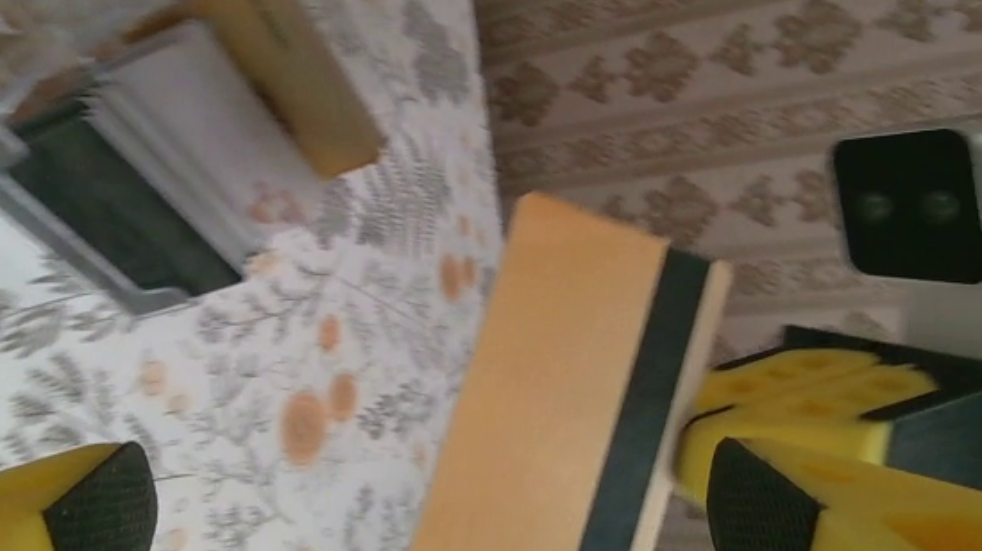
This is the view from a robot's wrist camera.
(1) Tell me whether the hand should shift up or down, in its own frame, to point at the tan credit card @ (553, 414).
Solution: Down.
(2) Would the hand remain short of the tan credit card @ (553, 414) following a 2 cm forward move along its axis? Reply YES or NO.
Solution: YES.
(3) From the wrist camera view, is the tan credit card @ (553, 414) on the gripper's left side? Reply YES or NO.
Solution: NO.
